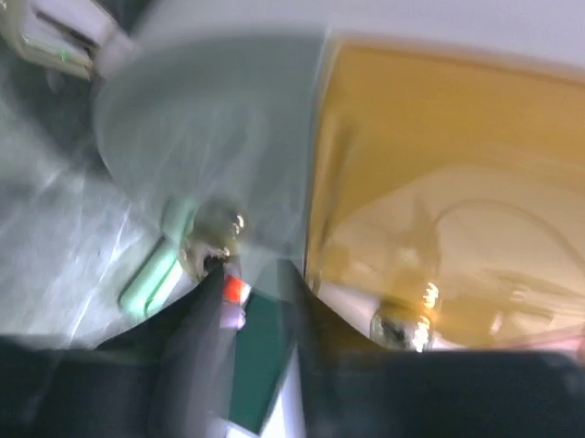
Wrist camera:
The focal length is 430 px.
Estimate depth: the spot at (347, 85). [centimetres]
7
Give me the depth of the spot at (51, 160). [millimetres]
147
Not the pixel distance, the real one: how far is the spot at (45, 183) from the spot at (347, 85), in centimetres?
13
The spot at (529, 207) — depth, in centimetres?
8
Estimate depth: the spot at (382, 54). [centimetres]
6
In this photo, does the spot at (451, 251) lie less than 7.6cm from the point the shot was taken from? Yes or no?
No
